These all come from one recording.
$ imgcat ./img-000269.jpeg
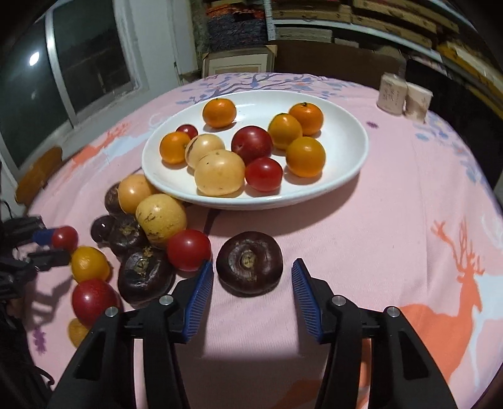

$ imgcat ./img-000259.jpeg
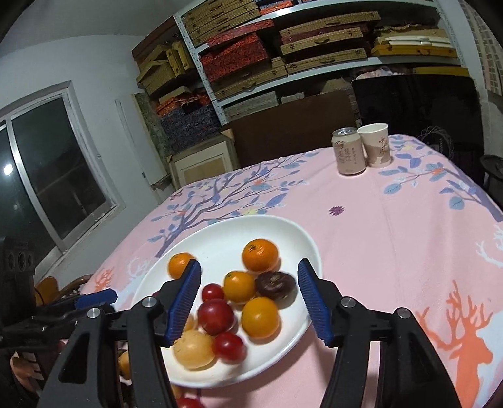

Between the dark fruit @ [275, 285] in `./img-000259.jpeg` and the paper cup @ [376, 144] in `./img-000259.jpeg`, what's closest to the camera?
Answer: The dark fruit.
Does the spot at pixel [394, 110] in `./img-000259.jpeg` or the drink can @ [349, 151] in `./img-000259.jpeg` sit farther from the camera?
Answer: The spot at pixel [394, 110] in `./img-000259.jpeg`.
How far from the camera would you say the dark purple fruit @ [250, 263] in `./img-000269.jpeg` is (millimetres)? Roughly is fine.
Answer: 111 millimeters.
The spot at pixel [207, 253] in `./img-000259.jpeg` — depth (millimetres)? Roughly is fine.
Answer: 315 millimeters.
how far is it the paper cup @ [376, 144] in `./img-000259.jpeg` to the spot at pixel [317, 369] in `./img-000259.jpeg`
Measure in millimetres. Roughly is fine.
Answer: 396 millimeters.
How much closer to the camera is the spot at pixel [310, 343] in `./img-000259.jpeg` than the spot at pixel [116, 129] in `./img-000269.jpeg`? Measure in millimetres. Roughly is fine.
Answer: 195 millimeters.
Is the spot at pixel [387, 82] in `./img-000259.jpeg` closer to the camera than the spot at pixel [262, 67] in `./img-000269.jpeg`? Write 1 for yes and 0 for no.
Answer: 1
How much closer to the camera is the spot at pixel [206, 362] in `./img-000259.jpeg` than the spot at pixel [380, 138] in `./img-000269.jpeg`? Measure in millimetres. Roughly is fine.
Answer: 91 millimeters.
